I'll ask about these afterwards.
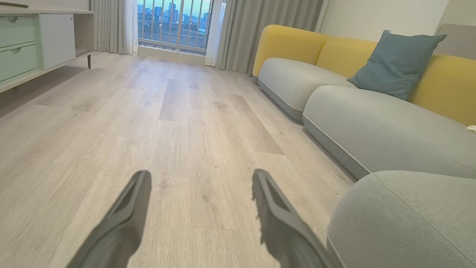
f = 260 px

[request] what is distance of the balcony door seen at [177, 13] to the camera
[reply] Around 12.1 feet
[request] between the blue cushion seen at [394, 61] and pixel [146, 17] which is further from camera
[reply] Pixel [146, 17]
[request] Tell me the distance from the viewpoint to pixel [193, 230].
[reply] Around 2.6 feet
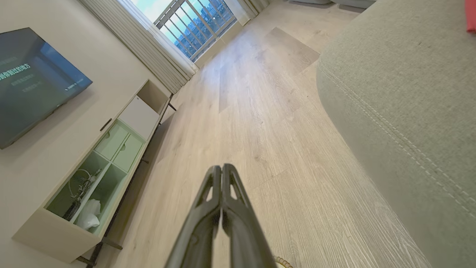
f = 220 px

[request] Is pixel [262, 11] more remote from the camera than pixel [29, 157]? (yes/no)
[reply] Yes
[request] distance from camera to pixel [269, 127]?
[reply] Around 3.5 feet
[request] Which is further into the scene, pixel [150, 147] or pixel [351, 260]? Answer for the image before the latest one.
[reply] Pixel [150, 147]
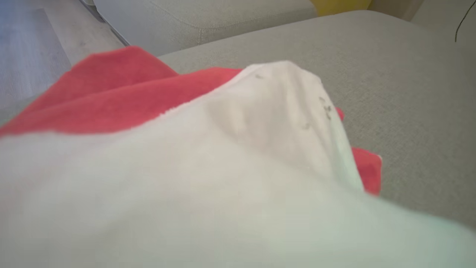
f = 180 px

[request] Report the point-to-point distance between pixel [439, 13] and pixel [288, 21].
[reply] Around 2.5 feet
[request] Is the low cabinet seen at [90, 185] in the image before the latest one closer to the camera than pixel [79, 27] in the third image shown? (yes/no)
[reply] No
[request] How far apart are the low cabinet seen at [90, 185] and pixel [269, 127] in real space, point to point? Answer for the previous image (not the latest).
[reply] Around 4.2 feet
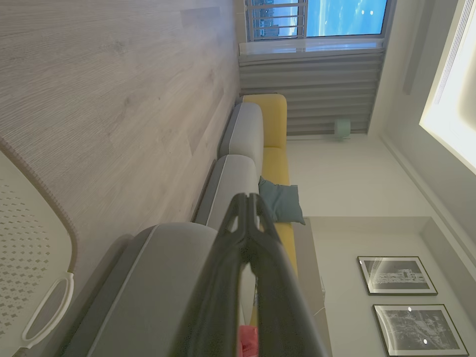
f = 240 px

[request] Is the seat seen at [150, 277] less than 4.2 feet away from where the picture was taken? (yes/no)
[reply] Yes
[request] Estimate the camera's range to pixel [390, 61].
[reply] Around 10.8 feet
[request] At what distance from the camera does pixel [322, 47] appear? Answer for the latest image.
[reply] Around 11.3 feet
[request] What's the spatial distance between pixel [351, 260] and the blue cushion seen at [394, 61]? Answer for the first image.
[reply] Around 5.3 feet
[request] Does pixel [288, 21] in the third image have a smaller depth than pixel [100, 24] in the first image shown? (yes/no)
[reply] Yes
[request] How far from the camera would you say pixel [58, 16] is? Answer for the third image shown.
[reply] Around 4.2 feet
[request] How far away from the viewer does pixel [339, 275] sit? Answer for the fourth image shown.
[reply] Around 7.7 feet
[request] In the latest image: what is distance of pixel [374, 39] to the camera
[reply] Around 11.3 feet
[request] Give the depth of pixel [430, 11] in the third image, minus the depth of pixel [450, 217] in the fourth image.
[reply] -5.5 feet
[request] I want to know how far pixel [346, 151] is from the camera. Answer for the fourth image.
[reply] Around 12.0 feet
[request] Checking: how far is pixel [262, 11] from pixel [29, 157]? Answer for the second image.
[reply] Around 10.6 feet
